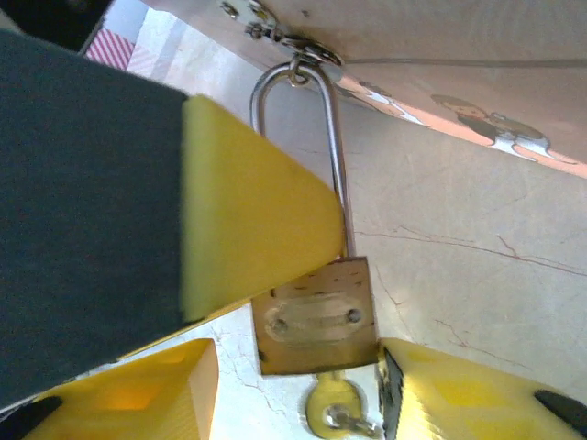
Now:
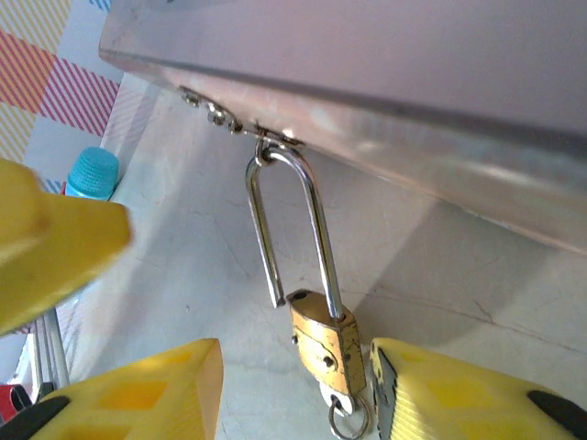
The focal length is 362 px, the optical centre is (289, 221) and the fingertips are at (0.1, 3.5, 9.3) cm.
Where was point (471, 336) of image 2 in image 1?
[493, 271]
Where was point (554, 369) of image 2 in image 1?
[578, 298]
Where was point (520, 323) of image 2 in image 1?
[545, 256]
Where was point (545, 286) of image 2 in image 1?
[575, 218]
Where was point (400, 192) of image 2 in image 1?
[427, 134]
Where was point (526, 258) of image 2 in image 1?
[557, 192]
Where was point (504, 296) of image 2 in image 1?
[531, 231]
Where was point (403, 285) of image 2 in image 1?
[425, 225]
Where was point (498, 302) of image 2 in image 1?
[523, 237]
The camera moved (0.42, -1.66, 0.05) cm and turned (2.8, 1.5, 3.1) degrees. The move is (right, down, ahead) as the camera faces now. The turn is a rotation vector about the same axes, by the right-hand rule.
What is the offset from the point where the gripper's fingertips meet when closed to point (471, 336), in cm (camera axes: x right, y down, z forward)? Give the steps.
Same point in image 1: (493, 271)
Lens distortion: small
Corrected for the turn = (493, 271) rotated by (-2.8, -1.5, -3.1) degrees = (485, 277)
Shift in y = 277 - 336 = -59 px
Pixels from centre = 277 - 221 = 56 px
Depth = (focal length · move down - pixels from centre · move ahead) / shift = (362 · (-1.66) - 56 · 0.05) / (-59) = (-600.92 - 2.8) / (-59) = -603.72 / (-59) = 10.2 cm
Right of the camera = (x - centre x) · depth / focal length = (471 - 289) · 10.2 / 362 = 5.1 cm
Down from the camera = (y - centre y) · depth / focal length = (336 - 221) · 10.2 / 362 = 3.2 cm
From the fingertips = (right, down, depth) - fingertips = (5.1, 3.2, 10.2) - (0.1, 3.5, 9.3) = (5.0, -0.3, 0.9) cm
If I closed now, would that point be between the fingertips? no
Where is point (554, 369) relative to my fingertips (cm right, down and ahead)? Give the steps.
Same point in image 1: (578, 298)
Lens distortion: small
Corrected for the turn = (578, 298) rotated by (-2.8, -1.5, -3.1) degrees = (570, 299)
Shift in y = 299 - 369 = -70 px
Pixels from centre = 299 - 221 = 78 px
Depth = (focal length · move down - pixels from centre · move ahead) / shift = (362 · (-1.66) - 78 · 0.05) / (-70) = (-600.92 - 3.9) / (-70) = -604.82 / (-70) = 8.6 cm
Right of the camera = (x - centre x) · depth / focal length = (554 - 289) · 8.6 / 362 = 6.3 cm
Down from the camera = (y - centre y) · depth / focal length = (369 - 221) · 8.6 / 362 = 3.5 cm
From the fingertips = (right, down, depth) - fingertips = (6.3, 3.5, 8.6) - (0.1, 3.5, 9.3) = (6.2, 0.0, -0.7) cm
If I closed now, would that point be between the fingertips? no
